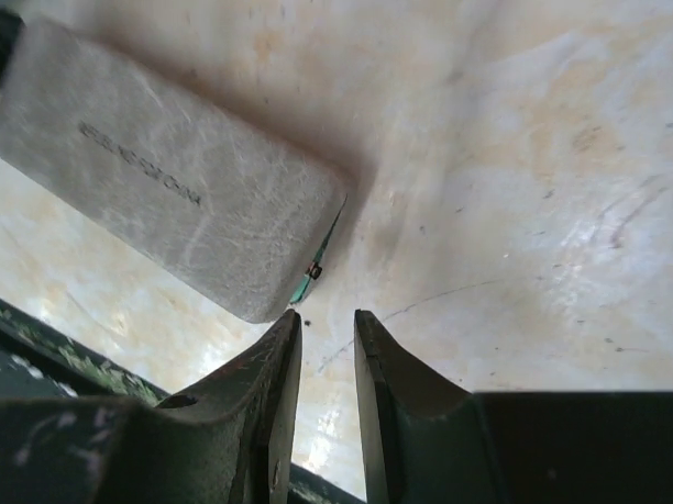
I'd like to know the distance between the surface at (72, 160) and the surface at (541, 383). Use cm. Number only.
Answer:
22.9
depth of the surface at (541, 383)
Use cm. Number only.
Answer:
18.3
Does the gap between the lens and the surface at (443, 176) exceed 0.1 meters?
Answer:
Yes.
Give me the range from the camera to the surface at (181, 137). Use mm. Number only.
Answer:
173
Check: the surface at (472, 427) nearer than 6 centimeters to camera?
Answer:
Yes.
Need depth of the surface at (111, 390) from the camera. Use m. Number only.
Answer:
0.302
